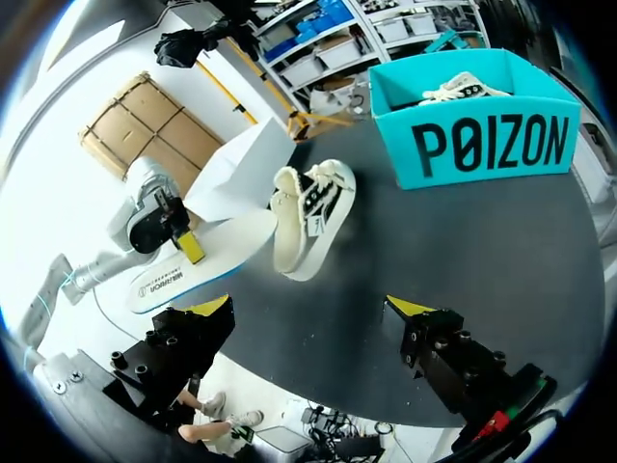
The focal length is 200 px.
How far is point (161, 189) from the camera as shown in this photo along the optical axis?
0.785ft

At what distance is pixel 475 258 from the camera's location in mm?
210

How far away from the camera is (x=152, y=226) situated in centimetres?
24.8

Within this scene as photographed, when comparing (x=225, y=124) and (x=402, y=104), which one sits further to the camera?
(x=225, y=124)

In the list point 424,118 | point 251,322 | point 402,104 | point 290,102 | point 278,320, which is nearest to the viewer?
point 424,118

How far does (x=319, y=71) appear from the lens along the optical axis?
5.594ft

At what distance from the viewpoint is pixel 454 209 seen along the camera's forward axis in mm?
263

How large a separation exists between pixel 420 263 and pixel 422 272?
14mm

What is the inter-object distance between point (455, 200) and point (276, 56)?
7.558 ft

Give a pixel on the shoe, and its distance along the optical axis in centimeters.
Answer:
[310, 217], 33.4 centimeters

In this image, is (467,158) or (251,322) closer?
(467,158)

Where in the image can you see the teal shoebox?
(482, 135)

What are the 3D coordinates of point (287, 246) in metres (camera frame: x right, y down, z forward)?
(-0.037, 0.032, 0.357)

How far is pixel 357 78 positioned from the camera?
179.6 centimetres

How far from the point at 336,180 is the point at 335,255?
134 mm

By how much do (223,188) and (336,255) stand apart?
13.48 inches

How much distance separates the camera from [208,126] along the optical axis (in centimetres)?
159.9

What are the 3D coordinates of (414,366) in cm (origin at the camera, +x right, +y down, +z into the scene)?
(4.3, 5.6, 6.0)

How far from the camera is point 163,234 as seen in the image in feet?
0.885
